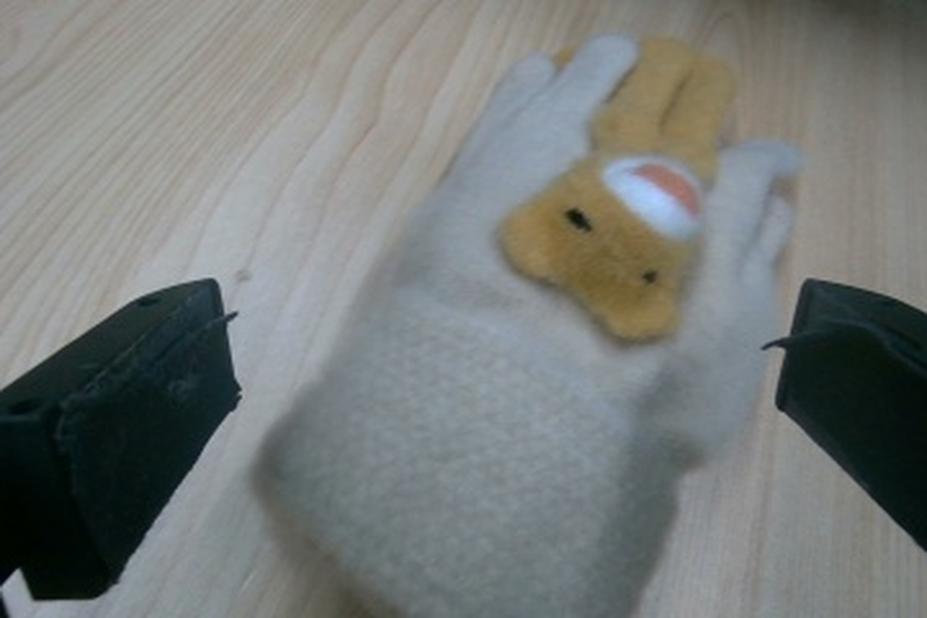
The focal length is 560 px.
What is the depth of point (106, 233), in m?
0.157
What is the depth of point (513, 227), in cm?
11.5
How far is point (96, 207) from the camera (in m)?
0.161
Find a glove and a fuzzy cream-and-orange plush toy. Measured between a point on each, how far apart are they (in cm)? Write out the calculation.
Glove: pixel (490, 441), depth ≈ 9.8 cm
Fuzzy cream-and-orange plush toy: pixel (601, 238), depth ≈ 10.9 cm
Difference across the image ≈ 4.3 cm
Depth difference = 10.9 − 9.8 = 1.1 cm
Total distance = √(difference across the image² + depth difference²) = √(4.3² + 1.1²) = 4.4 cm
